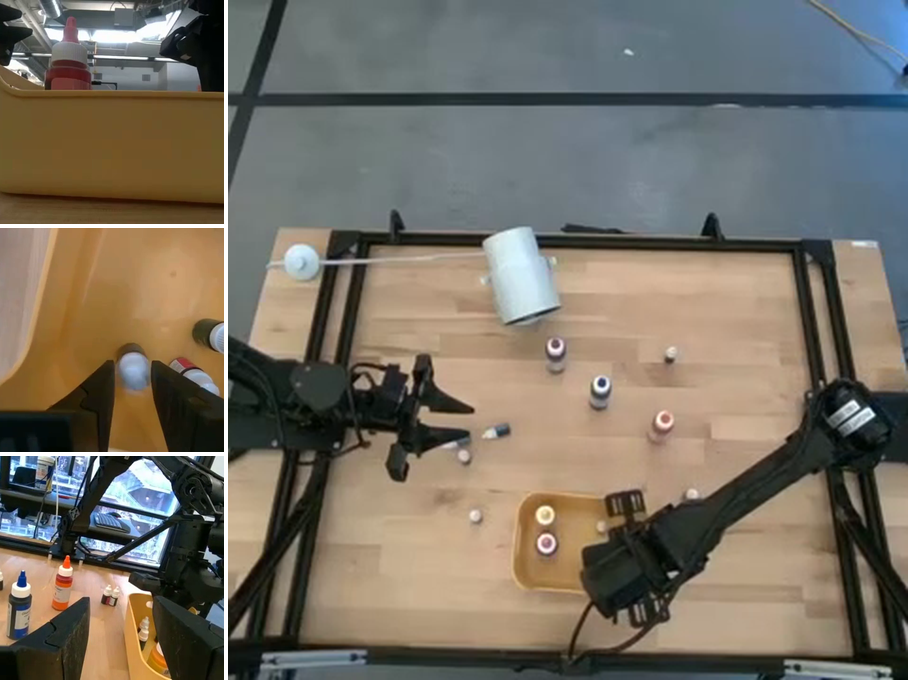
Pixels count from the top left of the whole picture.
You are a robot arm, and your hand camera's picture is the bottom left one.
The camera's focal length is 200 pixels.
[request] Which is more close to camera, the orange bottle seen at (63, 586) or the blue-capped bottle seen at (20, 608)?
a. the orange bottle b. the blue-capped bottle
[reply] b
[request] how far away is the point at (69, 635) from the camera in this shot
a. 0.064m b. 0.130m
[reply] a
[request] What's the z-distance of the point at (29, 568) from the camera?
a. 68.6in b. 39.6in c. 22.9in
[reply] c
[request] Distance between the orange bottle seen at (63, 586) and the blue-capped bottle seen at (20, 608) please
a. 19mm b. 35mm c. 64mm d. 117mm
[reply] d
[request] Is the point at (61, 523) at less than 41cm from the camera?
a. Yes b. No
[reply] b
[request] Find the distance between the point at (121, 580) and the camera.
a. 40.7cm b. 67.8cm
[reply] b
